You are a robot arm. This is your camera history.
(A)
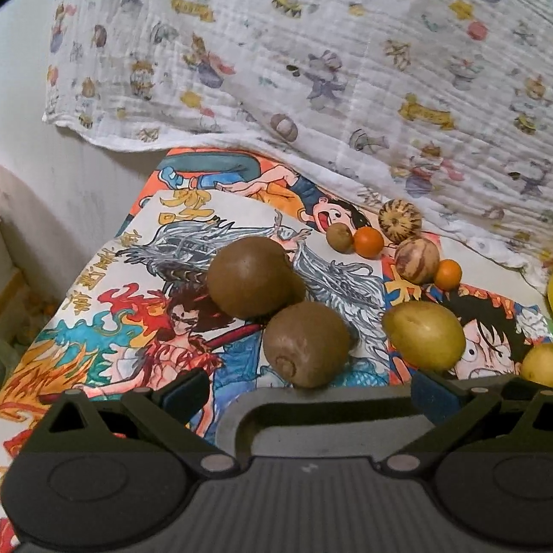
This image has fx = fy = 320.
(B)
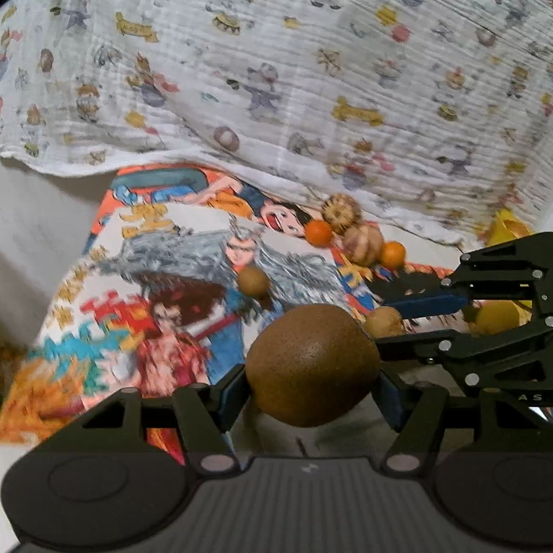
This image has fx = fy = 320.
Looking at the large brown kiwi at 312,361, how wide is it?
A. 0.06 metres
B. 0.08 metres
A
